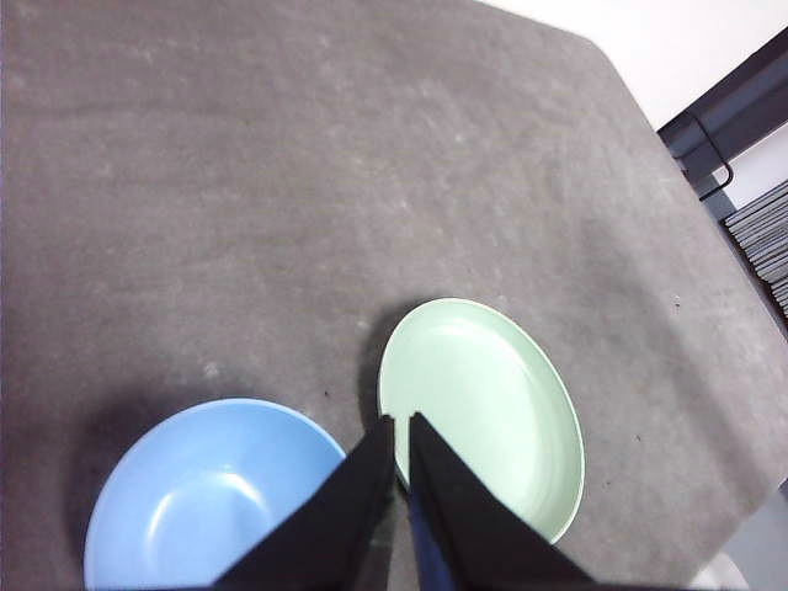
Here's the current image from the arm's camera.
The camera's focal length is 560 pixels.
1. Say left or right: where is the blue bowl at (214, 477) relative to the gripper in the picture?
Left
2. Getting the green plate at (461, 366) to the blue bowl at (214, 477) means moving it which way on screen, right or left?
Left
3. Down or up: in the picture, where is the green plate at (461, 366) compared with the blue bowl at (214, 477)?
Up
